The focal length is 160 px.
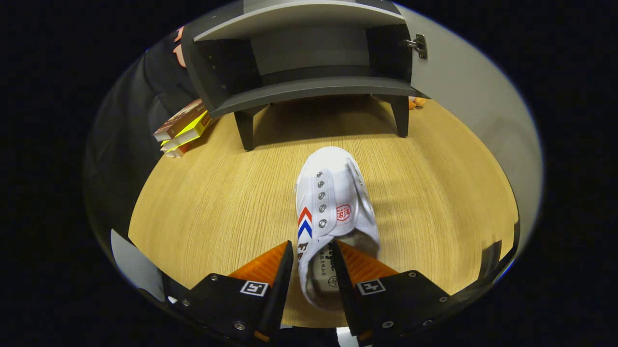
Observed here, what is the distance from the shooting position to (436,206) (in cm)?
17.0

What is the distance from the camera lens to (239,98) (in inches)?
7.89

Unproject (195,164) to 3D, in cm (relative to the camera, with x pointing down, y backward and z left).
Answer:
(-4.3, -31.0, 29.0)

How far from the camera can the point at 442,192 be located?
0.18 metres

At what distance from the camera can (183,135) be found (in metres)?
0.29

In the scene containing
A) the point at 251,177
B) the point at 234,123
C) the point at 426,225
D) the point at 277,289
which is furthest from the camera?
the point at 234,123

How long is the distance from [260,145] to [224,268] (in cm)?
26.0

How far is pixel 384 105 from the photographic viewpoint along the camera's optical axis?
1.100ft

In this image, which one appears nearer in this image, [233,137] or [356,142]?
[356,142]

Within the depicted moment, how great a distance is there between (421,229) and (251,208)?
0.23 meters

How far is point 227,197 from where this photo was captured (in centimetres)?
23.2

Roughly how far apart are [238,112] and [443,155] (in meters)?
0.39

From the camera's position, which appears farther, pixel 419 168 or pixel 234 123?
pixel 234 123

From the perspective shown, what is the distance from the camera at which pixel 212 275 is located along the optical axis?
0.07 meters

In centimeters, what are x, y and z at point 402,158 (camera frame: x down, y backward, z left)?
(-4.0, -22.8, -14.6)

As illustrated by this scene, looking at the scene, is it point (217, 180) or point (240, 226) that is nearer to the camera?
point (240, 226)

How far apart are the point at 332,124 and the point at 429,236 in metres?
0.28

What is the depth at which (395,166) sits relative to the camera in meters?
0.22

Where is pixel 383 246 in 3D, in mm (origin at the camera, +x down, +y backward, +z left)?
(89, -155, -80)

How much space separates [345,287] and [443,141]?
0.35 m

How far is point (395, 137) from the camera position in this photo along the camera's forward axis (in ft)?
0.85

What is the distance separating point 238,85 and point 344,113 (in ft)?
0.81

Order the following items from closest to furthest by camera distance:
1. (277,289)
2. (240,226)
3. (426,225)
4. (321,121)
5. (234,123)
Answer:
(277,289), (426,225), (240,226), (321,121), (234,123)
